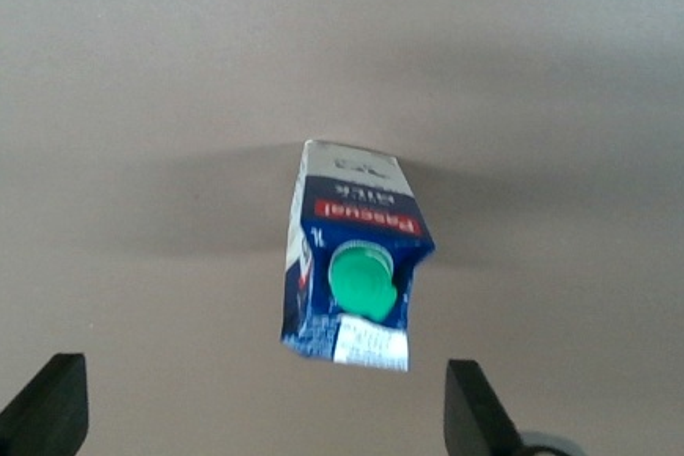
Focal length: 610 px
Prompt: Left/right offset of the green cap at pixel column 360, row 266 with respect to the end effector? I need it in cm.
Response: 3.8 centimeters right

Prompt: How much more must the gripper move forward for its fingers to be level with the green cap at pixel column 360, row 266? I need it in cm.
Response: 13.9 centimeters

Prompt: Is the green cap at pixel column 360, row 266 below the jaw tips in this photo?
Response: no

